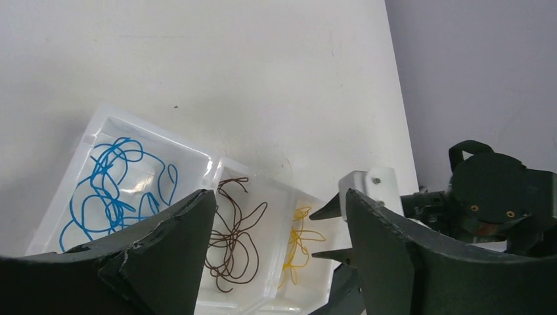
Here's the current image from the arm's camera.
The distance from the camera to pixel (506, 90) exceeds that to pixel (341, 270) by 104 mm.
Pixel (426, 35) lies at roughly 760 mm from the camera.
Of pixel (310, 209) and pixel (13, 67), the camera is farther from pixel (310, 209).
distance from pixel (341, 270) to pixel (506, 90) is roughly 594 mm
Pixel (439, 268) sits 60 mm from the camera.
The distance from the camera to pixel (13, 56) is 260 mm.
